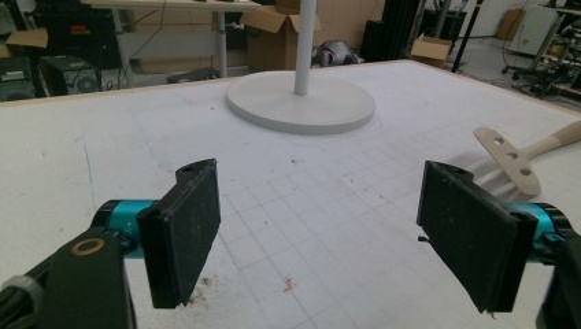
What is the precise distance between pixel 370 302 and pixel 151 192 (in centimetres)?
18.2

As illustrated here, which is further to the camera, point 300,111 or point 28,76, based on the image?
point 28,76

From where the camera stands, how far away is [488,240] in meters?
0.071

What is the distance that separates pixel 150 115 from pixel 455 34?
3867 millimetres

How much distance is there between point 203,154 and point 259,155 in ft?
0.181

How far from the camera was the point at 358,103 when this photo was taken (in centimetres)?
41.0

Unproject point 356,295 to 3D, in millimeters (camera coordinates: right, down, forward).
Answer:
(40, 78, 177)

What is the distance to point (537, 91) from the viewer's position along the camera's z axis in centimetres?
285.4

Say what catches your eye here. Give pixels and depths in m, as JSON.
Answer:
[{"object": "spatula blade", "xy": [510, 154], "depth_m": 0.271}]

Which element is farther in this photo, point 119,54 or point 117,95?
point 119,54

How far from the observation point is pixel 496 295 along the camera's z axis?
0.226 feet

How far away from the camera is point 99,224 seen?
0.243 feet

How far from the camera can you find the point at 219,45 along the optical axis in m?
1.943

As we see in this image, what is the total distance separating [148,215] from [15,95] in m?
1.594

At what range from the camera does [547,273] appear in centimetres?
20.2

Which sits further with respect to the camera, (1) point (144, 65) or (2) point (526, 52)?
(2) point (526, 52)

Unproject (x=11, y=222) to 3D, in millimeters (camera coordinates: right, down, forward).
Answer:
(-192, 40, 203)

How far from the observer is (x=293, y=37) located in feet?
7.209
